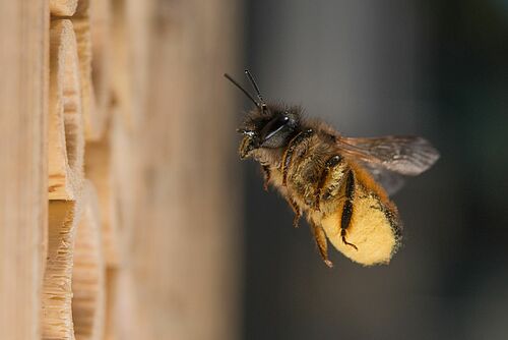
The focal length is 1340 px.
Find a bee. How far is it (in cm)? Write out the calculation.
Location: (334, 176)
Opposite edges: (225, 74), (401, 225)
Size in pixels = sqrt((401 - 225)**2 + (225 - 74)**2) = 232 px
Physical size ~ 1.3 cm
Distance = focal length * physical size / size in pixels = 1340 * 1.3 / 232 = 7.5 cm
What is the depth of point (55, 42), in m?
0.056
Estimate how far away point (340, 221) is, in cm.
7.1
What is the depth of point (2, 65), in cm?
5.0
